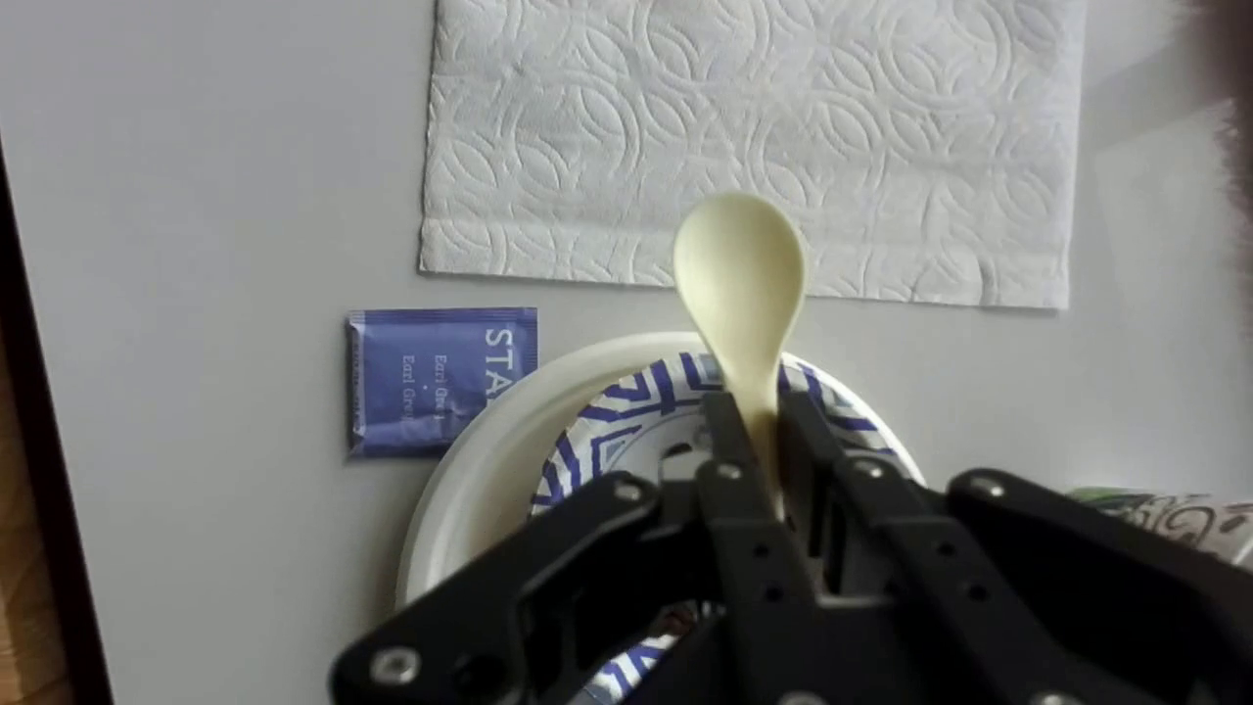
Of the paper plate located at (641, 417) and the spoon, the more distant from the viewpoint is the paper plate.
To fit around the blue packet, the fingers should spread 6.7 cm.
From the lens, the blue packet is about 29.5 cm away.
